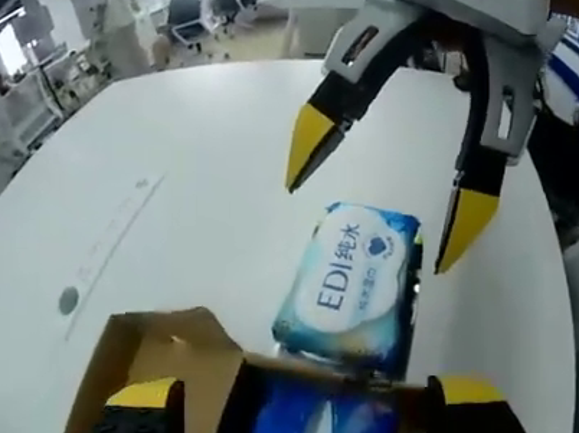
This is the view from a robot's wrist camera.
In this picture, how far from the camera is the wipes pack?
~22.2 centimetres
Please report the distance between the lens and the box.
~24.9 centimetres
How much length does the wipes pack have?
~13.0 centimetres
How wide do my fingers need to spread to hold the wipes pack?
~8.8 centimetres
